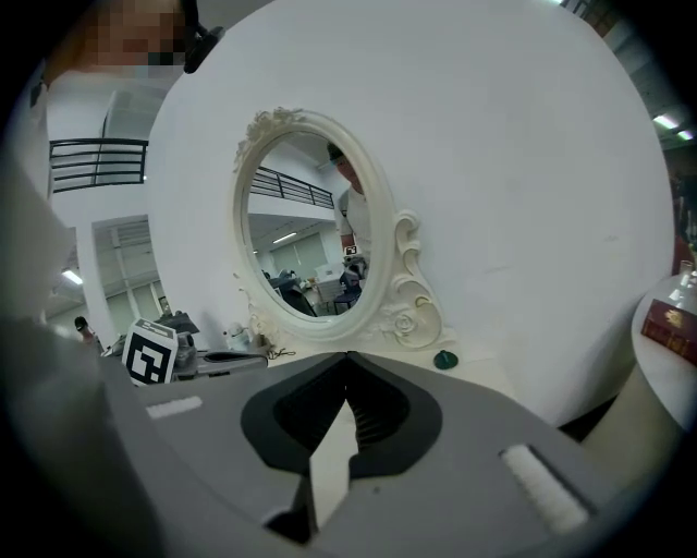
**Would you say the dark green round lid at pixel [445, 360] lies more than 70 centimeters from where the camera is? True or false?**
false

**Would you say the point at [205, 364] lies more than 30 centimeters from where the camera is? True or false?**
false

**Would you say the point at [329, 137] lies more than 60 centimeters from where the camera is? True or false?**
false

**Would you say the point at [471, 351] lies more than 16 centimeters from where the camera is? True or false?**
true

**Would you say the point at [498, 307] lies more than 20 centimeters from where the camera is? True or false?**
true

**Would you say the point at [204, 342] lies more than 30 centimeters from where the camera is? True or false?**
true

